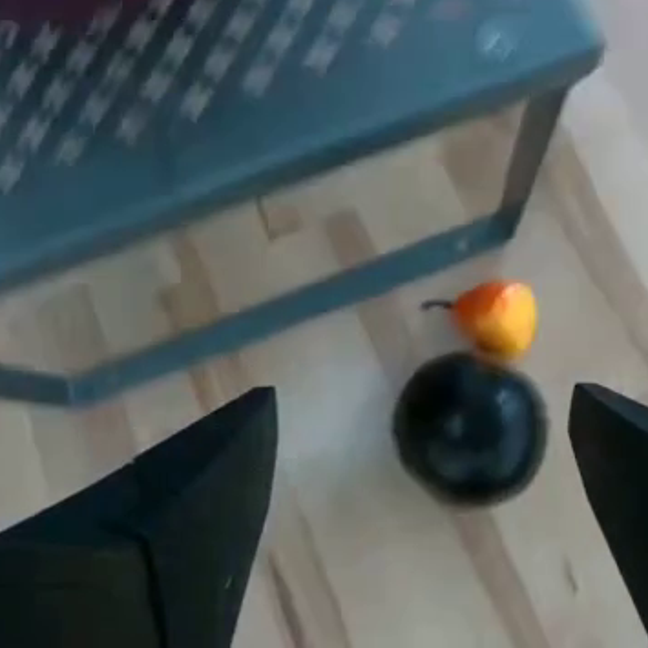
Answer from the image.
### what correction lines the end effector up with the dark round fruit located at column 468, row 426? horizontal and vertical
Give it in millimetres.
19 millimetres right, 51 millimetres down

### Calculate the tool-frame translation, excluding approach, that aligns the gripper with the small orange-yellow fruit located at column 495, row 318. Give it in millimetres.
33 millimetres right, 26 millimetres down

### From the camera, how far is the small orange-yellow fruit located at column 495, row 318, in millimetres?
232 millimetres

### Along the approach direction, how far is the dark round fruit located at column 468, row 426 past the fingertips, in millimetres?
84 millimetres

